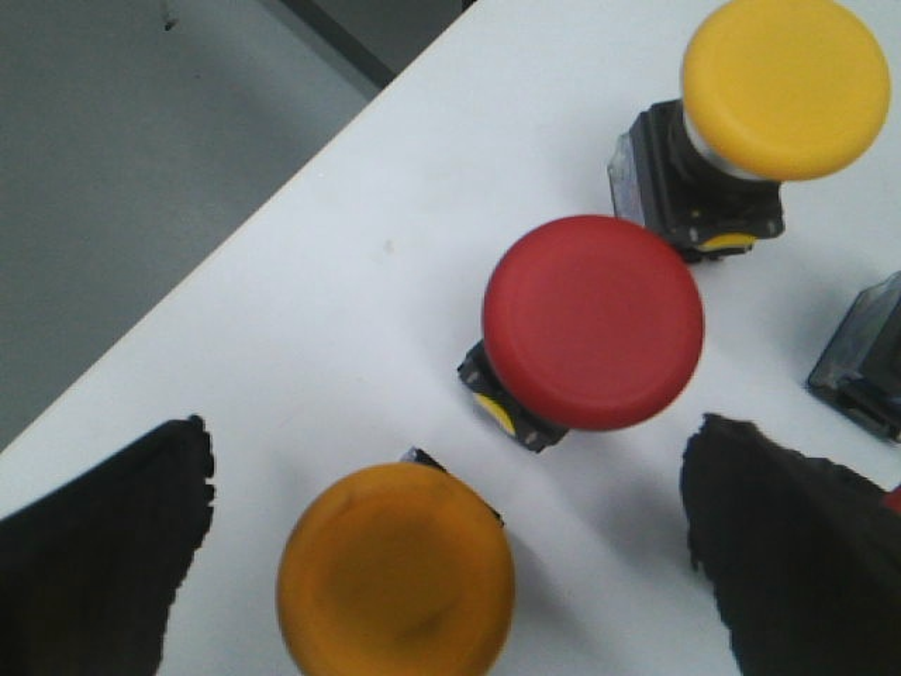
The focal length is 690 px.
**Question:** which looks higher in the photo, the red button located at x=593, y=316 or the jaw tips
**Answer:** the red button located at x=593, y=316

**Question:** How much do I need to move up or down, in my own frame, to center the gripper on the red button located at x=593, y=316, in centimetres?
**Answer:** 2.9 centimetres up

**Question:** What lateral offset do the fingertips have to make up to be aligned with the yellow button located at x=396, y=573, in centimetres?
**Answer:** 0.8 centimetres left

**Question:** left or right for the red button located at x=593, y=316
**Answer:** right

